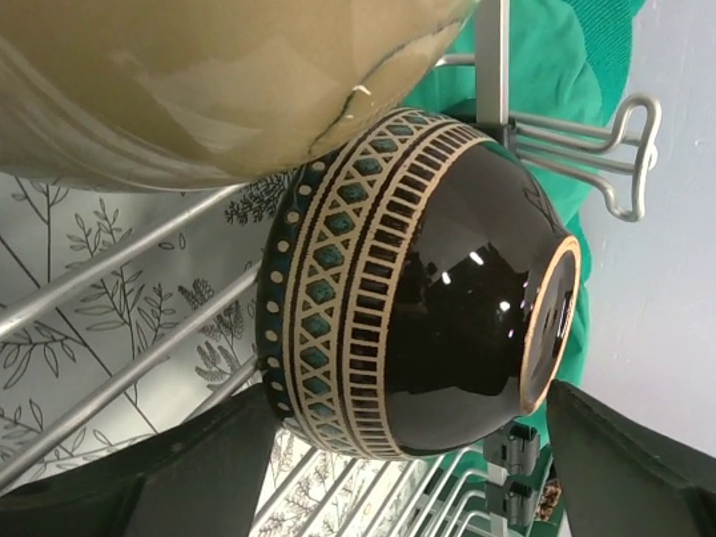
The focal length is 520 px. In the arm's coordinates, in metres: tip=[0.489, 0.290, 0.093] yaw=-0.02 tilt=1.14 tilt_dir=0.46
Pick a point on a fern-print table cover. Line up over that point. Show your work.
Fern-print table cover: at (45, 229)
Where the gripper would land: (222, 337)
Error right in the picture ~ -0.045 m
Error up in the picture ~ 0.049 m
Picture right, in the arm's axes = (cos(yaw), sin(yaw)) = (cos(-0.02), sin(-0.02)) = (1.000, -0.020)
Picture up, in the arm's axes = (-sin(yaw), cos(yaw)) = (0.020, 1.000)
Move = error right * picture right + error up * picture up = -0.045 * (1.000, -0.020) + 0.049 * (0.020, 1.000) = (-0.044, 0.050) m
New position = tip + move = (0.489, 0.290) + (-0.044, 0.050) = (0.445, 0.340) m
Distance to move = sqrt((-0.044)**2 + 0.050**2) = 0.067 m
Already lined up (within 0.02 m)? 0.067 >= 0.02, so no
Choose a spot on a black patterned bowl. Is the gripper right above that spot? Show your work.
Black patterned bowl: at (421, 269)
Where the gripper would land: (222, 337)
Error right in the picture ~ -0.017 m, after correcting for the viewing angle (in raw pixels, the point is right of the landing spot)
Error up in the picture ~ 0.045 m
Picture right, in the arm's axes = (cos(yaw), sin(yaw)) = (cos(-0.02), sin(-0.02)) = (1.000, -0.020)
Picture up, in the arm's axes = (-sin(yaw), cos(yaw)) = (0.020, 1.000)
Move = error right * picture right + error up * picture up = -0.017 * (1.000, -0.020) + 0.045 * (0.020, 1.000) = (-0.016, 0.045) m
New position = tip + move = (0.489, 0.290) + (-0.016, 0.045) = (0.473, 0.335) m
Distance to move = sqrt((-0.016)**2 + 0.045**2) = 0.048 m
Lined up (within 0.02 m)? 0.048 >= 0.02, so no
